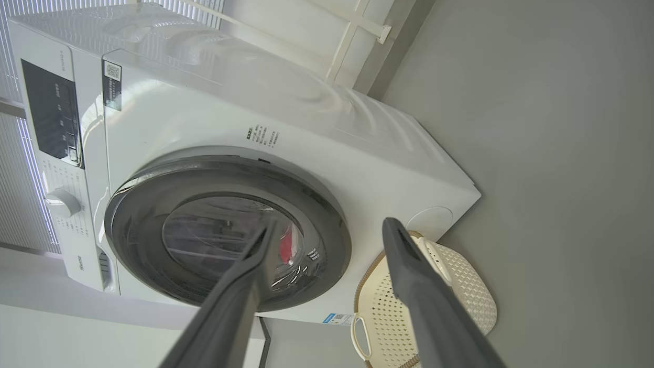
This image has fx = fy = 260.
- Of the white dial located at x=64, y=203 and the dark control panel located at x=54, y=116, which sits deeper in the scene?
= white dial
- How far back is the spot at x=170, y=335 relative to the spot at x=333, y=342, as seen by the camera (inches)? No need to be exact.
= 25
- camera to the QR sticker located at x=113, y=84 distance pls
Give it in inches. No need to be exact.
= 14
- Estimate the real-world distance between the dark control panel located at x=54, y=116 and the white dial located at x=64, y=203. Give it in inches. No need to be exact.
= 7
